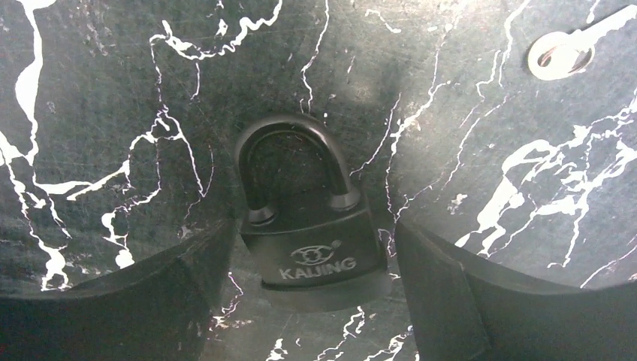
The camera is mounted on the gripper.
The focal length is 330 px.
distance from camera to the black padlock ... 5 in
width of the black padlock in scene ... 2 in
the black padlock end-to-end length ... 3 in
